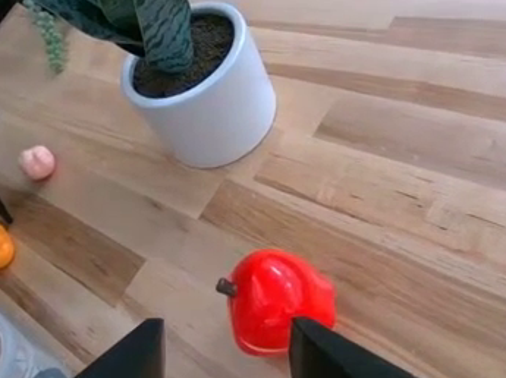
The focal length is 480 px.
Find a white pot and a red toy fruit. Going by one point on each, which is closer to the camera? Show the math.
White pot: pixel (213, 122), depth ≈ 32.3 cm
Red toy fruit: pixel (277, 290), depth ≈ 24.6 cm
Depths: 24.6 < 32.3
Answer: red toy fruit
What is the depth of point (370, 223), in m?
0.293
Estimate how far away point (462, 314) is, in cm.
24.9
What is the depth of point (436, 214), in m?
0.277
